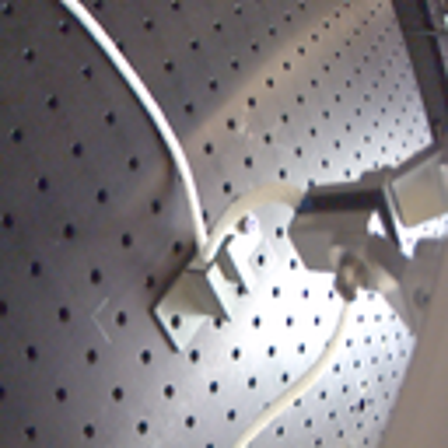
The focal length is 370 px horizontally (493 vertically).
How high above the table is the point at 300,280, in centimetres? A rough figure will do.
0 centimeters.
